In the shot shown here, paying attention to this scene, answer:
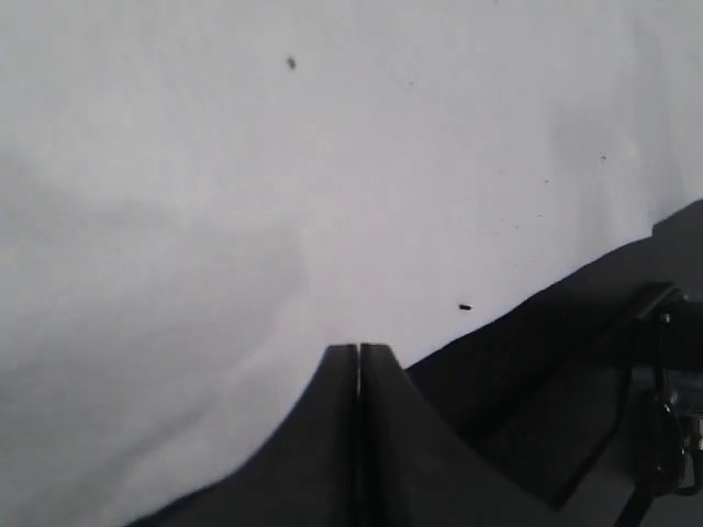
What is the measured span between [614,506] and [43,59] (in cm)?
41.0

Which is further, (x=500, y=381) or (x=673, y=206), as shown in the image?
(x=673, y=206)

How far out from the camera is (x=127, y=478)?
135 millimetres

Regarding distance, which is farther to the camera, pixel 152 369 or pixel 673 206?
pixel 673 206

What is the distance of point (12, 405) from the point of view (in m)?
0.12

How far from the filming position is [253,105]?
0.566 ft

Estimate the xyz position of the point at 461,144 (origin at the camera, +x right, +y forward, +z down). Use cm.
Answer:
(5.3, 26.0, -4.6)

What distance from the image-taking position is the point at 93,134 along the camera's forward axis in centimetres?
13.6

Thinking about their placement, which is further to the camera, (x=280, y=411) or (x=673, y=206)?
(x=673, y=206)

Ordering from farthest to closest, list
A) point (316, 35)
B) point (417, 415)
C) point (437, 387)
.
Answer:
point (437, 387)
point (316, 35)
point (417, 415)

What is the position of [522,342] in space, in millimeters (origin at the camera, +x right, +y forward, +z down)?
(89, 286, 54)

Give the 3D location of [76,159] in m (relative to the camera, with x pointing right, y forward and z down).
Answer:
(-0.067, 0.133, -0.020)

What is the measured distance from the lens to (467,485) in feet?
0.22

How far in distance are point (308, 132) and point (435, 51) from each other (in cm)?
9.6

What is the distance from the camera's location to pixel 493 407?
10.30 inches

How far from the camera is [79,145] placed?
13.4cm

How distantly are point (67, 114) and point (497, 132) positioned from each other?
0.21 m

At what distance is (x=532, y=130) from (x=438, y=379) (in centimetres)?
16.4

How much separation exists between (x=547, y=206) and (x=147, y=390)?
25.7cm

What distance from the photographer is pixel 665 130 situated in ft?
1.68

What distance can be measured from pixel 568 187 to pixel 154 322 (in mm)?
285

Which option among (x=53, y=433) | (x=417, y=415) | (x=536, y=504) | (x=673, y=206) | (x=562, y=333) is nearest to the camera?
(x=536, y=504)

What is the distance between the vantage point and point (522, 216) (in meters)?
0.30
